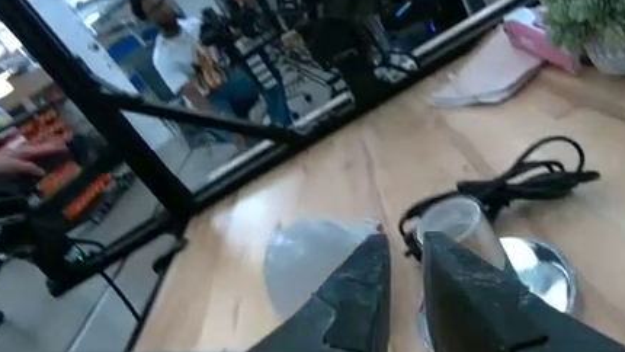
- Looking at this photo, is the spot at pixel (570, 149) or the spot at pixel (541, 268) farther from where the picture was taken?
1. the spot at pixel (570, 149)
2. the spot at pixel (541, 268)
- 1
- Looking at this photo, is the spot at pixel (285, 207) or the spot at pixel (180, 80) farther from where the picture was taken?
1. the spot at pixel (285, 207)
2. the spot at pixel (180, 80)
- 2
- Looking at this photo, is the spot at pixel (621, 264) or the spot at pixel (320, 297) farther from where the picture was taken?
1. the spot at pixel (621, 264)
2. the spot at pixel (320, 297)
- 1
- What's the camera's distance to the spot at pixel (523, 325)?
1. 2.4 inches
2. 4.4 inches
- 1
